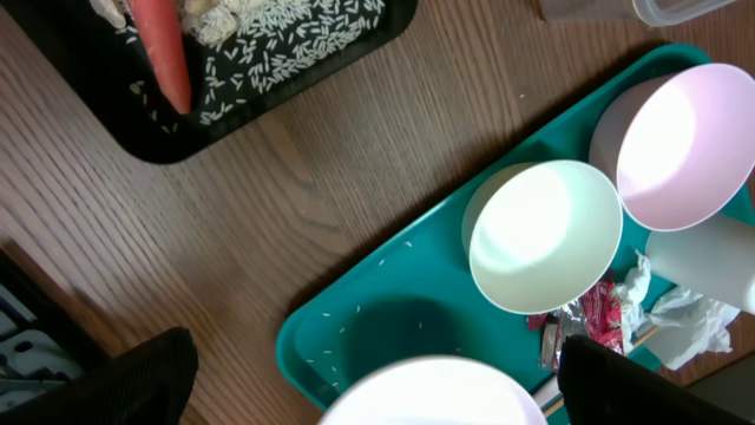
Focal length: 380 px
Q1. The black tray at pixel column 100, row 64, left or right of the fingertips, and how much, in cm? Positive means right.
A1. -16.2

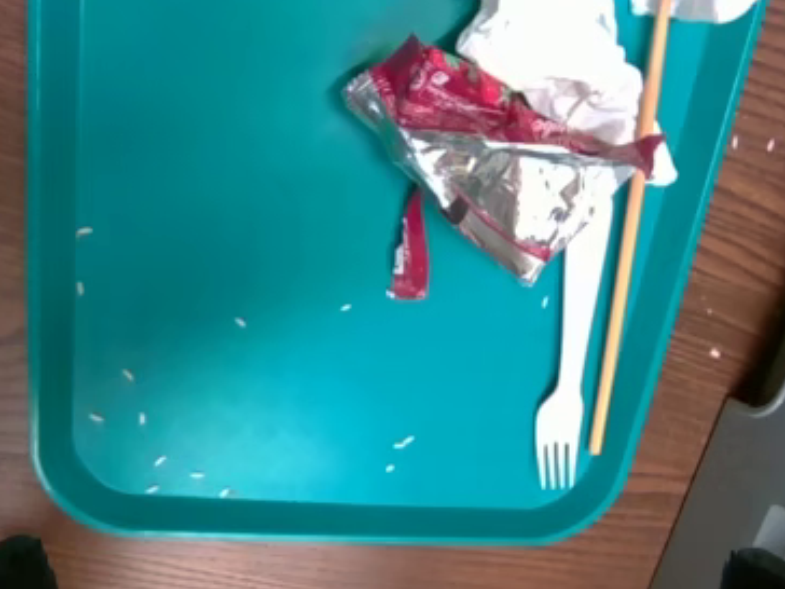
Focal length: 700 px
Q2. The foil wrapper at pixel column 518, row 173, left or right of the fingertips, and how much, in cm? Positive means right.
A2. 5.5

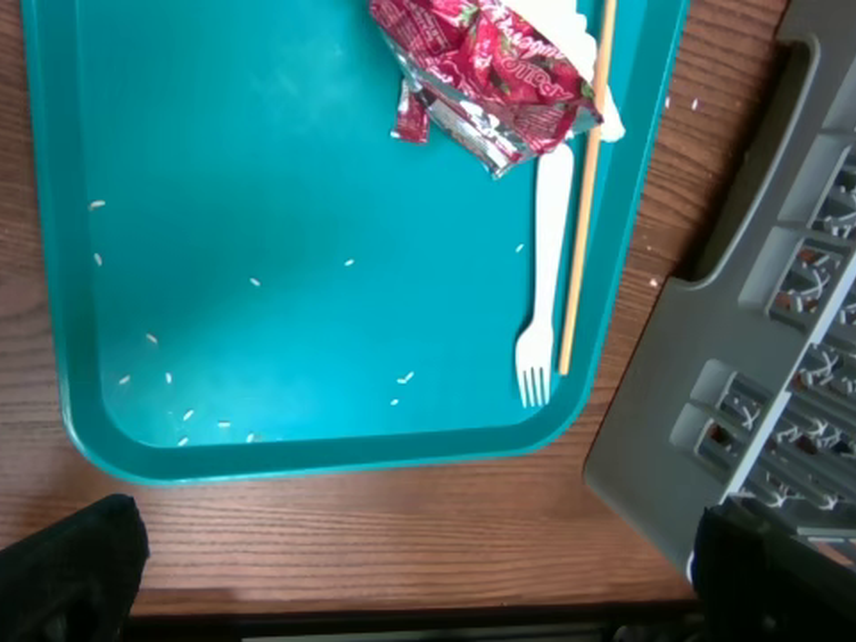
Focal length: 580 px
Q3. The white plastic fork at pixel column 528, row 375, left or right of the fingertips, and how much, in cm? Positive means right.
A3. 6.8

